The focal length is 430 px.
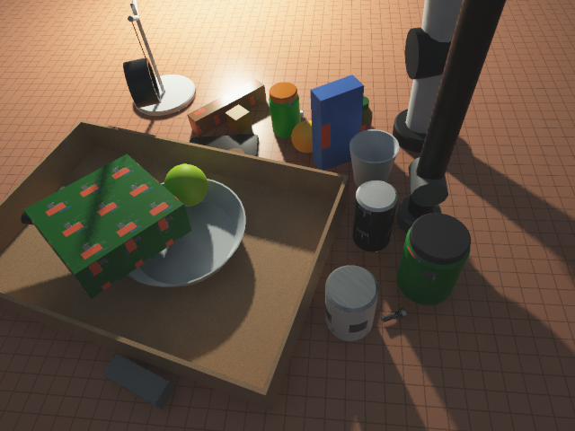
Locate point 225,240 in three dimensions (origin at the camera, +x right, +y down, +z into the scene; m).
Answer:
(-0.113, 0.045, 0.788)

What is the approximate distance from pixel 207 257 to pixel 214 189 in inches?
5.48

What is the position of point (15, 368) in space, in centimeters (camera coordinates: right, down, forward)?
(-42.8, 24.1, 67.5)

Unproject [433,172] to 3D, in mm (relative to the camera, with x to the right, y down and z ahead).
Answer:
(224, -66, 657)

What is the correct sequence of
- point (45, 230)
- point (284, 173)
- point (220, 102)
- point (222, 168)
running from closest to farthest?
1. point (45, 230)
2. point (284, 173)
3. point (222, 168)
4. point (220, 102)

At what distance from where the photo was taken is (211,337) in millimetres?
679

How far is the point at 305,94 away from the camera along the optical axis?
1.047 metres

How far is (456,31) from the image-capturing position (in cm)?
49.6

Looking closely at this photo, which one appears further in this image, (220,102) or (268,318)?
(220,102)

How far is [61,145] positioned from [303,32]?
72.0 cm

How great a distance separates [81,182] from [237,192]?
0.284 meters

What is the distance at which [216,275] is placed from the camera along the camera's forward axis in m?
0.748

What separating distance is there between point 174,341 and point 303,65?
772 mm

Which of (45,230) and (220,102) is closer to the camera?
(45,230)

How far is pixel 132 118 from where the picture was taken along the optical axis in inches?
40.98

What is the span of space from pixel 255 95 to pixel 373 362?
659 millimetres

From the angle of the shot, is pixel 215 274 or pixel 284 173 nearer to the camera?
pixel 215 274

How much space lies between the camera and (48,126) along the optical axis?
1049 mm

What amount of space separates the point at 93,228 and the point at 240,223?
24.2 centimetres

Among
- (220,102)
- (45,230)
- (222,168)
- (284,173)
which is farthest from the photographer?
(220,102)

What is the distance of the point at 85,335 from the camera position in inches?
26.23

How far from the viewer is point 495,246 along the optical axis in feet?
2.440

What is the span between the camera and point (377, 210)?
662 millimetres
